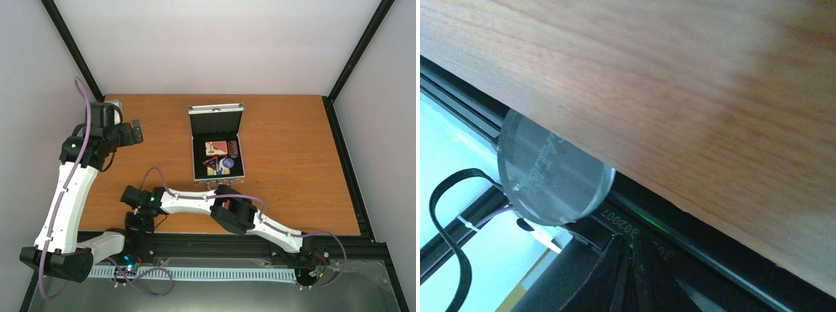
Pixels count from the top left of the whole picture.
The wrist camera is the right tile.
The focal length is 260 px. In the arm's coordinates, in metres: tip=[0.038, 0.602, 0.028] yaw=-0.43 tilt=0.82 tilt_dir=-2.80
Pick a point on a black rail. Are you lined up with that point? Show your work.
Black rail: pixel (458, 97)
Going straight down, the gripper lands at: (652, 219)
Offset right in the image: about -0.145 m
Offset up in the image: about -0.013 m, after correcting for the viewing angle (in raw pixels, the point is above the landing spot)
Image right, in the arm's axes = (cos(yaw), sin(yaw)) = (cos(-0.43), sin(-0.43)) = (0.909, -0.417)
Image up, in the arm's axes = (-sin(yaw), cos(yaw)) = (0.417, 0.909)
Move = offset right * image right + offset up * image up = -0.145 * (0.909, -0.417) + (-0.013) * (0.417, 0.909) = (-0.137, 0.049) m
New position = tip + move = (0.038, 0.602) + (-0.137, 0.049) = (-0.099, 0.651) m
Length of the move = sqrt((-0.137)^2 + 0.049^2) = 0.145 m
Lined up (within 0.02 m)? 0.145 >= 0.02, so no
